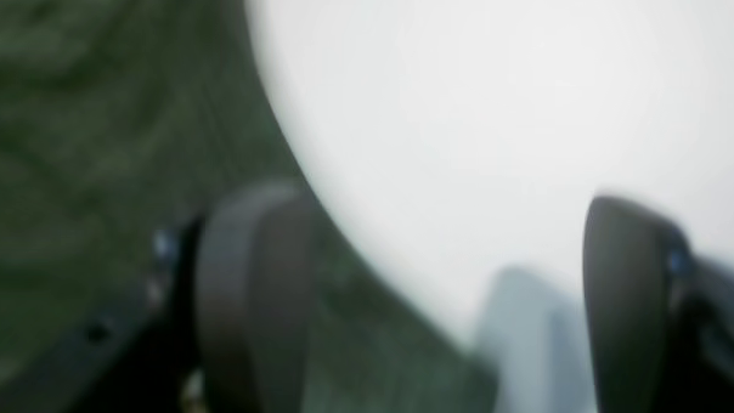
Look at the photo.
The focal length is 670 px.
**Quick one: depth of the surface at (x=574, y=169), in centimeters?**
16.0 centimeters

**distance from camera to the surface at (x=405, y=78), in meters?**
0.184 meters

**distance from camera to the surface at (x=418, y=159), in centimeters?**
18.2 centimeters

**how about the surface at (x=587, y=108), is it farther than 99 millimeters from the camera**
yes

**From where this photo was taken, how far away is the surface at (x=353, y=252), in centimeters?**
19.2 centimeters

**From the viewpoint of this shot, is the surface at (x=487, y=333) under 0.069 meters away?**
no

